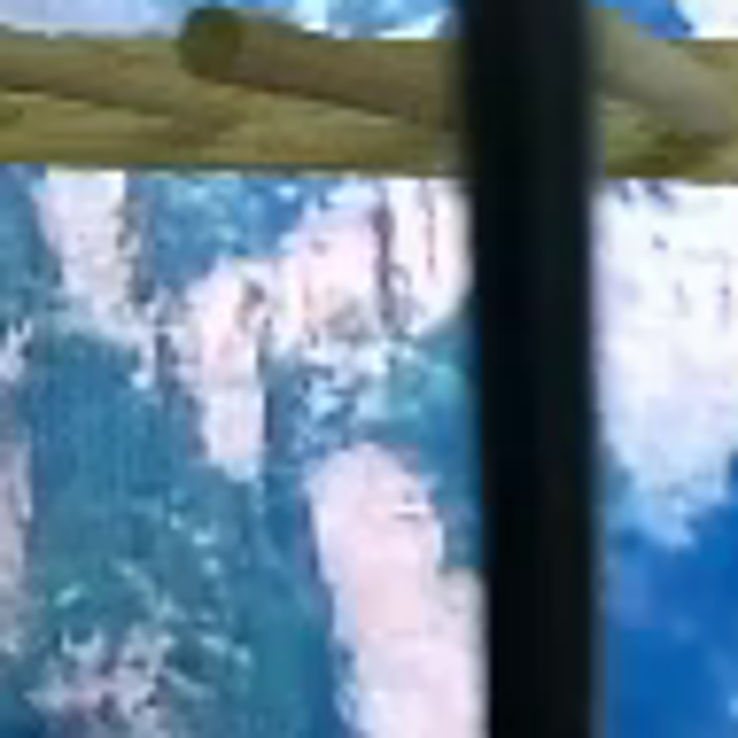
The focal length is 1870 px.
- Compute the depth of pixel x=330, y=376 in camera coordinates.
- 31.9cm.
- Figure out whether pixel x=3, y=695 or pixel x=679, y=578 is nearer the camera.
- Pixel x=679, y=578.
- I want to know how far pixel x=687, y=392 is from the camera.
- 29.9cm.
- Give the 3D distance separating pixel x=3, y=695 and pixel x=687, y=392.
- 14.0cm.
